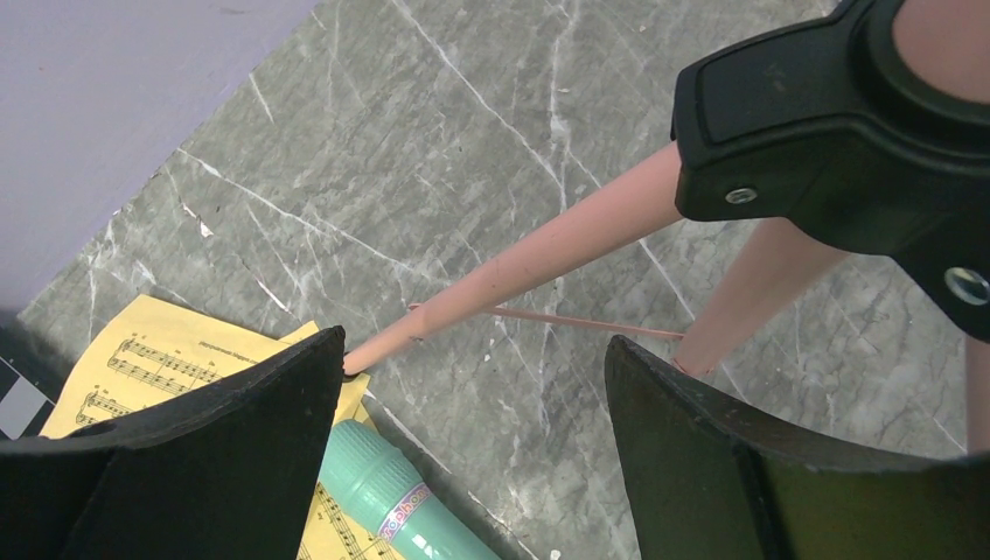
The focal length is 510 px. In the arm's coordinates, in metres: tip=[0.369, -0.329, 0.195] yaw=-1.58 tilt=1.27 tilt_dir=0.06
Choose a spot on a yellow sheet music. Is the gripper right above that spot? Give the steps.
Yellow sheet music: pixel (162, 350)
Going straight down, the gripper lands at: (543, 414)
Offset right in the picture ≈ -0.272 m
Offset up in the picture ≈ 0.045 m
Picture right, in the arm's axes = (cos(yaw), sin(yaw)) = (cos(-1.58), sin(-1.58)) = (-0.009, -1.000)
Picture up, in the arm's axes = (-sin(yaw), cos(yaw)) = (1.000, -0.009)
Move = offset right × picture right + offset up × picture up = -0.272 × (-0.009, -1.000) + 0.045 × (1.000, -0.009) = (0.047, 0.272) m
Goal = tip + move = (0.369, -0.329) + (0.047, 0.272) = (0.416, -0.057) m
Length of the move = √(0.047² + 0.272²) = 0.276 m
Lined up (within 0.02 m)? 0.276 ≥ 0.02, so no
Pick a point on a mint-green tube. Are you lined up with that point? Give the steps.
Mint-green tube: pixel (369, 477)
Going straight down, the gripper lands at: (543, 414)
Offset right in the picture ≈ -0.094 m
Offset up in the picture ≈ -0.038 m
Picture right, in the arm's axes = (cos(yaw), sin(yaw)) = (cos(-1.58), sin(-1.58)) = (-0.009, -1.000)
Picture up, in the arm's axes = (-sin(yaw), cos(yaw)) = (1.000, -0.009)
Move = offset right × picture right + offset up × picture up = -0.094 × (-0.009, -1.000) + (-0.038) × (1.000, -0.009) = (-0.037, 0.094) m
Goal = tip + move = (0.369, -0.329) + (-0.037, 0.094) = (0.332, -0.235) m
Length of the move = √((-0.037)² + 0.094²) = 0.101 m
Lined up (within 0.02 m)? 0.101 ≥ 0.02, so no
